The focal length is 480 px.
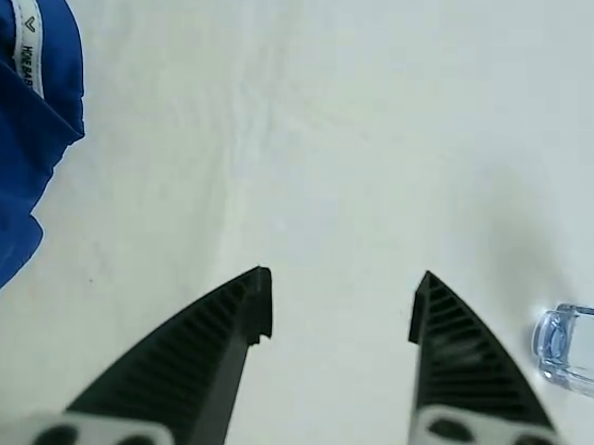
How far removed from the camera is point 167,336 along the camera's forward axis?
0.103 metres

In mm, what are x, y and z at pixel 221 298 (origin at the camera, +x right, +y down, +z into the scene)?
(-19, 19, 118)

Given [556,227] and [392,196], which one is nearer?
[392,196]

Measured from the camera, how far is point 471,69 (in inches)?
13.07

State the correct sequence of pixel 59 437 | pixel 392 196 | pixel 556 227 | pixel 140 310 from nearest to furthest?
pixel 59 437
pixel 140 310
pixel 392 196
pixel 556 227

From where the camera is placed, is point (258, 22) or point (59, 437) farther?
point (258, 22)

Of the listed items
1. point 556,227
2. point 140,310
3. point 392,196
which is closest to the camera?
point 140,310

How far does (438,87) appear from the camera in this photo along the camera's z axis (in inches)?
12.64

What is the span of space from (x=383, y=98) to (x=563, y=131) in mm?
157

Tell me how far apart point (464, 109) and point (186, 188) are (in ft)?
0.646

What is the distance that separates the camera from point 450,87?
0.325 metres

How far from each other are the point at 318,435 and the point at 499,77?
0.882 feet

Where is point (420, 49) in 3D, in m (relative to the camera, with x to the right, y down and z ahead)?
(0.082, -0.114, 0.317)

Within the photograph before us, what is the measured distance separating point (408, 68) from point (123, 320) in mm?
230

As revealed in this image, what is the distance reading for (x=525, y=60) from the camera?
1.150ft

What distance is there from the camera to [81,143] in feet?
0.783

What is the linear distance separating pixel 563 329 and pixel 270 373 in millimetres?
205

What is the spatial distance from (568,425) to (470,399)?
33.6 cm

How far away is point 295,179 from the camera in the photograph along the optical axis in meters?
0.280

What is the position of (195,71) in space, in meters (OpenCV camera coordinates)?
(-0.055, -0.082, 0.261)

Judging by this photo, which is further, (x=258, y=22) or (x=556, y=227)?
(x=556, y=227)

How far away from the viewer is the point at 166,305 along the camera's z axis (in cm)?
25.1

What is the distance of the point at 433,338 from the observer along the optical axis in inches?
3.99
